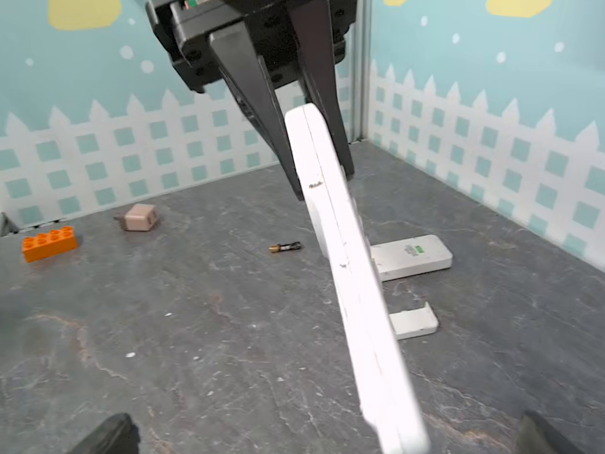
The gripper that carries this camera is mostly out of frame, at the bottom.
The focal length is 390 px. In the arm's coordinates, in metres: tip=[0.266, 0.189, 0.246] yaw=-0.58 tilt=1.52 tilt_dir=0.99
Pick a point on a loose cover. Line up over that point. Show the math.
Loose cover: at (413, 321)
Where the gripper would land: below the picture
Offset right in the picture ≈ 0.103 m
Offset up in the picture ≈ 0.270 m
Picture right, in the arm's axes = (cos(yaw), sin(yaw)) = (cos(-0.58), sin(-0.58)) = (0.836, -0.548)
Picture up, in the arm's axes = (-sin(yaw), cos(yaw)) = (0.548, 0.836)
Move = offset right × picture right + offset up × picture up = 0.103 × (0.836, -0.548) + 0.270 × (0.548, 0.836) = (0.234, 0.169) m
Target = tip + move = (0.266, 0.189) + (0.234, 0.169) = (0.500, 0.358) m
Distance to move = √(0.234² + 0.169²) = 0.289 m
Lined up already (within 0.02 m)? 0.289 ≥ 0.02, so no
